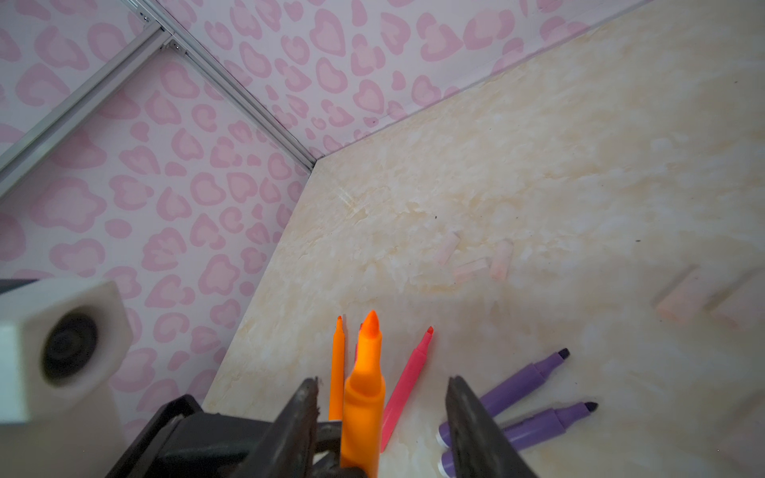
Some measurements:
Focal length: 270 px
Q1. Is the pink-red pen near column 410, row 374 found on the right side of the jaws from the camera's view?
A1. yes

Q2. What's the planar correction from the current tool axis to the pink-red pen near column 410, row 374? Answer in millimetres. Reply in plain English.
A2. Go 32 mm to the right and 143 mm down.

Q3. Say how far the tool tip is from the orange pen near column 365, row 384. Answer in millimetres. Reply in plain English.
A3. About 10 mm from the orange pen near column 365, row 384.

